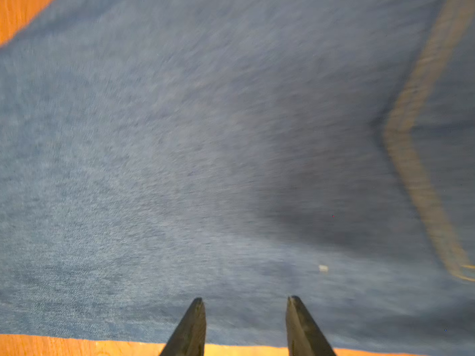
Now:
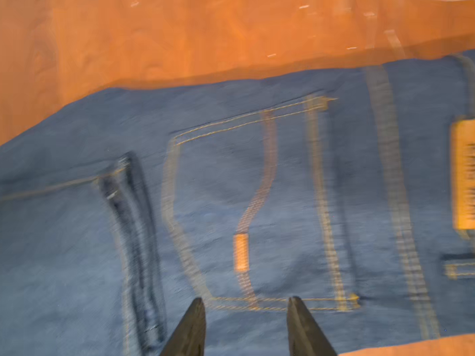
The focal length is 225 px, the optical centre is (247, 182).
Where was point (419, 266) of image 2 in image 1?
out of view
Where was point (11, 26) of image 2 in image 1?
out of view
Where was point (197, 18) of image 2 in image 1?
out of view
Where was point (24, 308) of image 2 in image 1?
[7, 248]
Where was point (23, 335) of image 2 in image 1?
[7, 281]
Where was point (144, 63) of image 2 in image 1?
out of view
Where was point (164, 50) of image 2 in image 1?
out of view
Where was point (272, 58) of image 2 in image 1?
out of view
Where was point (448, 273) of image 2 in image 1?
out of view
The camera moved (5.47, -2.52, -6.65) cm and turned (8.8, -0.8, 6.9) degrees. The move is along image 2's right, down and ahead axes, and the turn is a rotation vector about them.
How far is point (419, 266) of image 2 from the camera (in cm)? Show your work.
Same point in image 1: out of view, so can't triangulate
Depth ≈ 16.6 cm
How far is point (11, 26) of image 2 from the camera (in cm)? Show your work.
Same point in image 1: out of view, so can't triangulate
Depth ≈ 25.9 cm
